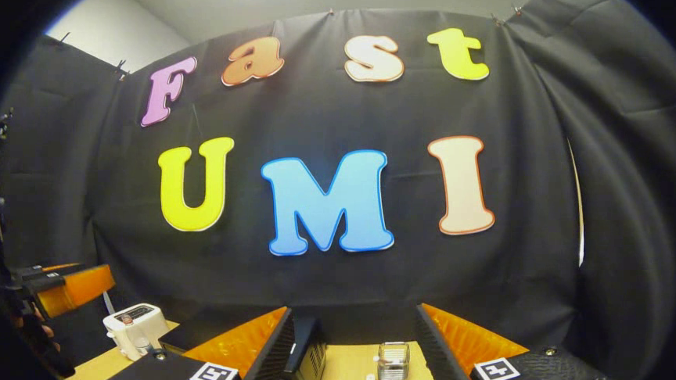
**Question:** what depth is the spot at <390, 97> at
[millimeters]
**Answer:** 644

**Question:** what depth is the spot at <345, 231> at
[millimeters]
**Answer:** 630

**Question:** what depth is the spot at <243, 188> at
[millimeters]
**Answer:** 662

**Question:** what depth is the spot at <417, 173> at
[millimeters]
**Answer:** 622

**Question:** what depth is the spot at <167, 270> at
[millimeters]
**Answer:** 670

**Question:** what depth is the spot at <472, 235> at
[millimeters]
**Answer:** 596

